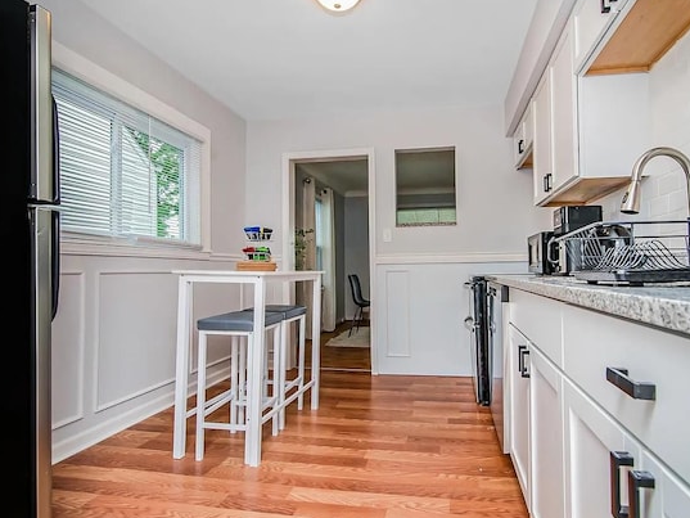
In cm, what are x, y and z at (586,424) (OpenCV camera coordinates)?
(47, 32, 84)

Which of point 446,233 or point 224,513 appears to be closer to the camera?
point 224,513

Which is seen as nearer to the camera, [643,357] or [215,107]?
[643,357]

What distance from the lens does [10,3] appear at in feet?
3.83

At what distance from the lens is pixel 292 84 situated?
10.7 ft

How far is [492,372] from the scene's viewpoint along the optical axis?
2288 millimetres

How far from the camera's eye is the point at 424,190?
713 centimetres

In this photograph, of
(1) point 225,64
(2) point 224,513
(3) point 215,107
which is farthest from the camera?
(3) point 215,107

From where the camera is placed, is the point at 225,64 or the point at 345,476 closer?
the point at 345,476

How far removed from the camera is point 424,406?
2.82 m

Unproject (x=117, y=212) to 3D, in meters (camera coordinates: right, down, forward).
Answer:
(-1.29, -0.26, 2.51)

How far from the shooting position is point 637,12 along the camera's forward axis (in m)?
1.44

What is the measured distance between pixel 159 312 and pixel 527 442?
2260mm

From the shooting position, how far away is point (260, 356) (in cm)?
204

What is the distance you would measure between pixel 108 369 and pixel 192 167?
1571mm

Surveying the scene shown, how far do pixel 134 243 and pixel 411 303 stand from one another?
7.20 ft

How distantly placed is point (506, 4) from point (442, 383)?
2566 millimetres

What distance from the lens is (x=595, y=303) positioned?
729mm

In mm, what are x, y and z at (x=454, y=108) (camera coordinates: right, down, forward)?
(927, -1272, 3683)

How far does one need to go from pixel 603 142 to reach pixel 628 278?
1.33 m

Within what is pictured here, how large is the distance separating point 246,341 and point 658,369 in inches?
98.0

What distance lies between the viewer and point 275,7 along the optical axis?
2.28 m

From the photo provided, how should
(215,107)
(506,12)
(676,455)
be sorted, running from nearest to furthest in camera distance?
(676,455)
(506,12)
(215,107)
